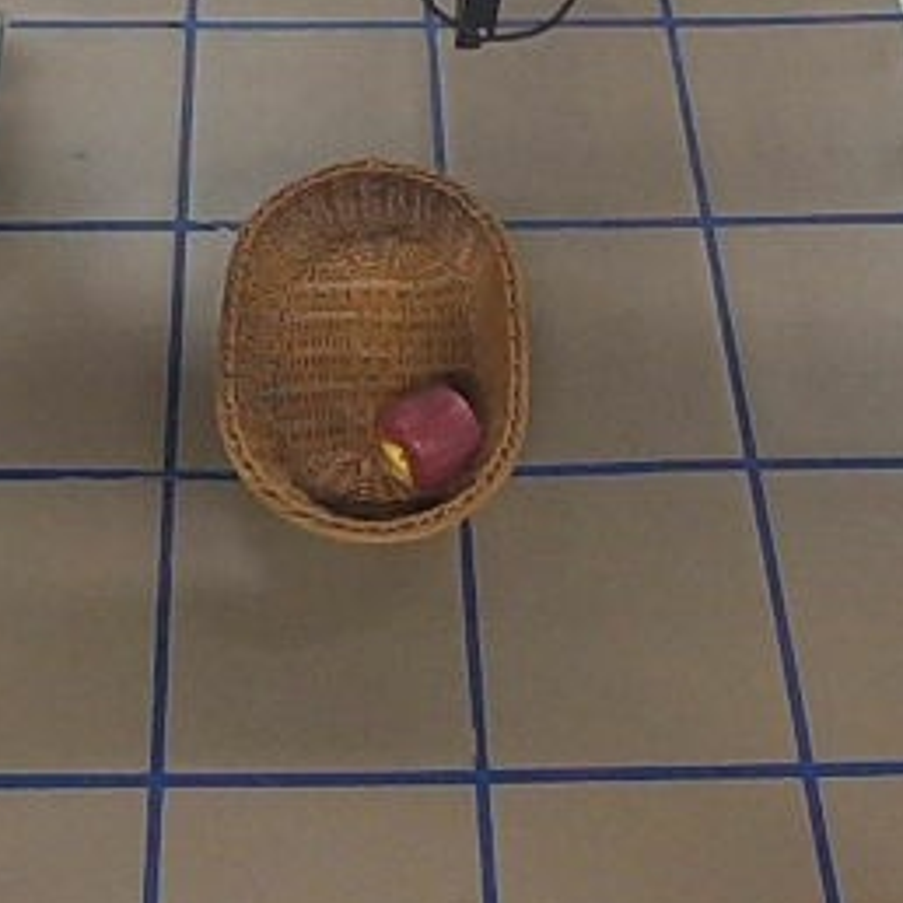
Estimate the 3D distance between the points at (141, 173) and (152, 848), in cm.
58.7
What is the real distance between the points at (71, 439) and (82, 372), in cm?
6.2
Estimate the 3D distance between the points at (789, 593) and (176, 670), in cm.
48.2
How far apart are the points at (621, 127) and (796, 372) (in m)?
0.287
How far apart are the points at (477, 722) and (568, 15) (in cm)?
70.0
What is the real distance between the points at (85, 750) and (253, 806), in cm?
13.2
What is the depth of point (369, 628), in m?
1.001
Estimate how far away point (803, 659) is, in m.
0.982
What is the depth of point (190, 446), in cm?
107.8
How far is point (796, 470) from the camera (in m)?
1.059
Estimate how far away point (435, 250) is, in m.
1.149
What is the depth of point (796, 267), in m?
1.154
